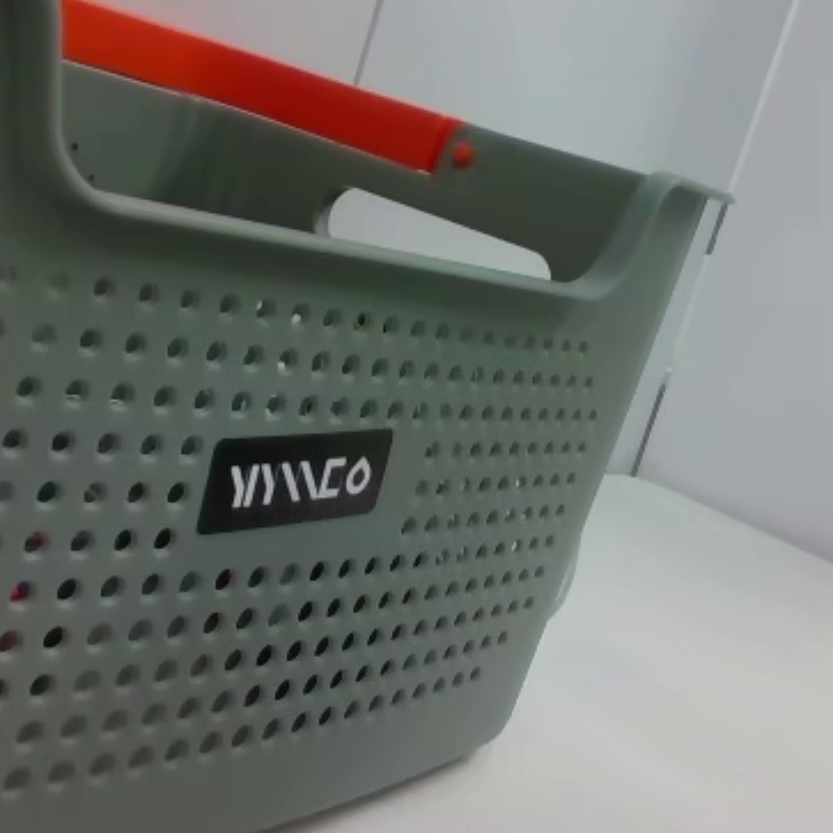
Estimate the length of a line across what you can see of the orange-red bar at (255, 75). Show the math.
Actual span ≈ 2.2 cm
Edges: (245, 109), (262, 57)
Apparent span = sqrt((262 - 245)^2 + (109 - 57)^2) = 55 px
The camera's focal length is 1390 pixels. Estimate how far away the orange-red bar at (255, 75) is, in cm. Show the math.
Distance = focal length * actual span / apparent span = 1390 * 2.2 / 55 = 55.6 cm
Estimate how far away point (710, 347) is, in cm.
95.0
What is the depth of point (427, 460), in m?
0.350
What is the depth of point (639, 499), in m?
0.909
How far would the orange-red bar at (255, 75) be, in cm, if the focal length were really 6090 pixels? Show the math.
Distance = focal length * actual span / apparent span = 6090 * 2.2 / 55 = 243.6 cm
